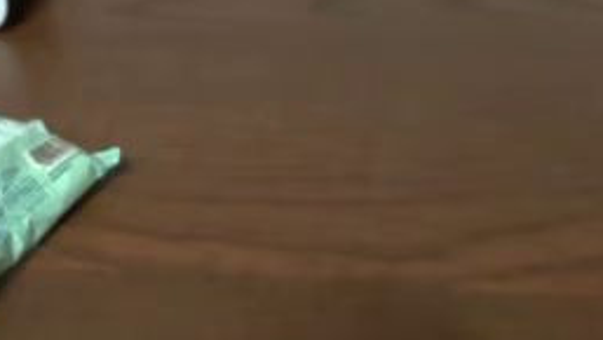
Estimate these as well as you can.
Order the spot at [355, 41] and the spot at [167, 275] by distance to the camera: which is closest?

That would be the spot at [167, 275].

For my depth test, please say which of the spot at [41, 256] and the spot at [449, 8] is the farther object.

The spot at [449, 8], it's more distant.

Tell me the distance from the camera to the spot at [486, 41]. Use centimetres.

The camera is 48.5 cm from the spot at [486, 41].

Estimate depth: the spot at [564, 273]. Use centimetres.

That's 33.3 cm.

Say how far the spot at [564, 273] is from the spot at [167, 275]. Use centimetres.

That's roughly 16.4 cm.

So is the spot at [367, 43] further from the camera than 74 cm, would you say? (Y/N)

N

